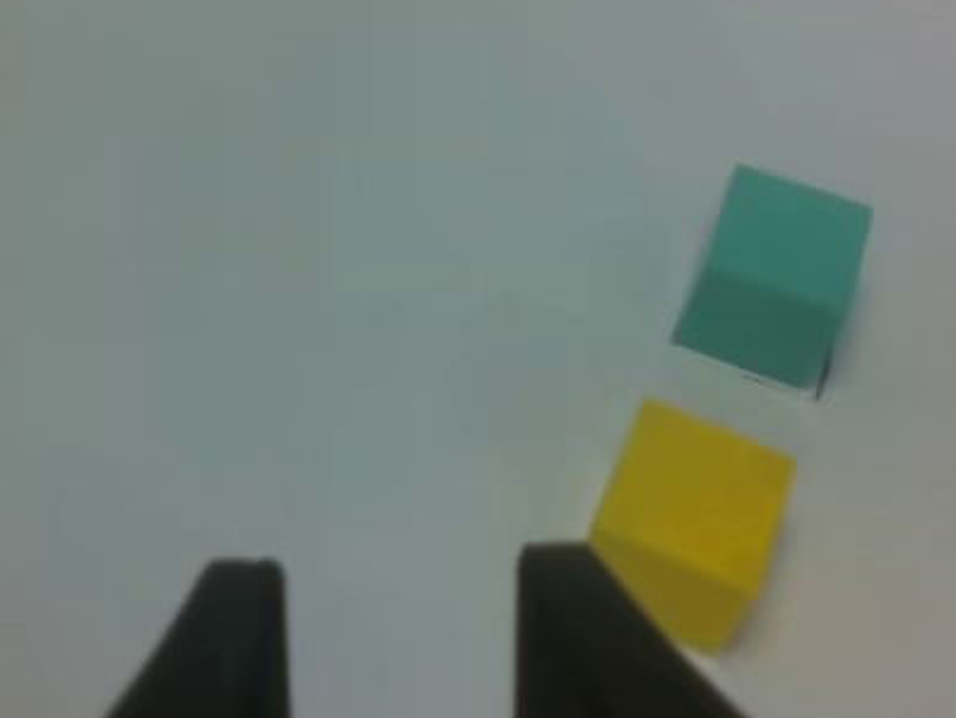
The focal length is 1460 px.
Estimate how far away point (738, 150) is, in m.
0.485
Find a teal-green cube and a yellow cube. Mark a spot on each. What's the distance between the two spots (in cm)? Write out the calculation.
Teal-green cube: pixel (764, 312), depth ≈ 41.1 cm
Yellow cube: pixel (689, 511), depth ≈ 36.1 cm
Difference in the image plane ≈ 5.7 cm
Depth difference = 41.1 − 36.1 = 5.0 cm
Total distance = √(difference in the image plane² + depth difference²) = √(5.7² + 5.0²) = 7.6 cm
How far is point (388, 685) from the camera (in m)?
0.366
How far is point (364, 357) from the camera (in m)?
0.425
